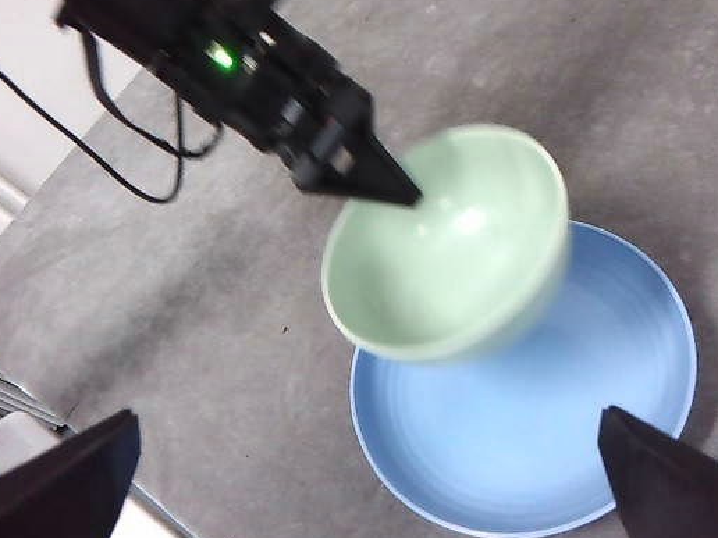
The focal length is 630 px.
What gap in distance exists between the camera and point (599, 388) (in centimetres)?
34.8

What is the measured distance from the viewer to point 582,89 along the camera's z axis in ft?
1.56

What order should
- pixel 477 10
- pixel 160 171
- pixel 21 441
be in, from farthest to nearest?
pixel 160 171
pixel 477 10
pixel 21 441

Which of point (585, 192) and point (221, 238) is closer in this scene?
point (585, 192)

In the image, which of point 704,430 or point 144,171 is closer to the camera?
point 704,430

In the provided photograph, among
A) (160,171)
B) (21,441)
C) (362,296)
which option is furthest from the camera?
(160,171)

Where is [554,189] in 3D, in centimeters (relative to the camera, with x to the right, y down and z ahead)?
(9.7, -3.9, 31.2)

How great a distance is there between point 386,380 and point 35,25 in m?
1.16

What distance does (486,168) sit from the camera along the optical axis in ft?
1.16

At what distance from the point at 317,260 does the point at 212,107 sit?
0.20 meters

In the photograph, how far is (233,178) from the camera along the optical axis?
2.019 feet

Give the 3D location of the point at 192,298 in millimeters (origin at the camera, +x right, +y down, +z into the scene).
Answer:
(-144, 25, 547)

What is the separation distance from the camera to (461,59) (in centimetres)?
55.9

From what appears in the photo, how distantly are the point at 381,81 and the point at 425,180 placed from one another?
0.831 ft

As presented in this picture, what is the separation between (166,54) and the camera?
30.4 cm

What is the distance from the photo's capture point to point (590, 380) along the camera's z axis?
35.2 centimetres

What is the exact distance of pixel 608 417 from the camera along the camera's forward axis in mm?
118

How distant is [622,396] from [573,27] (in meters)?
0.32

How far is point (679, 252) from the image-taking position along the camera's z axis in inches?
14.69

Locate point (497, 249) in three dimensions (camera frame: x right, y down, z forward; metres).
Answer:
(0.080, -0.011, 0.362)

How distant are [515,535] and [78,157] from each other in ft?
2.25

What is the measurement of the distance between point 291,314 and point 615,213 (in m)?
0.24

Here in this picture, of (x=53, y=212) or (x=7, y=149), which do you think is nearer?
(x=53, y=212)
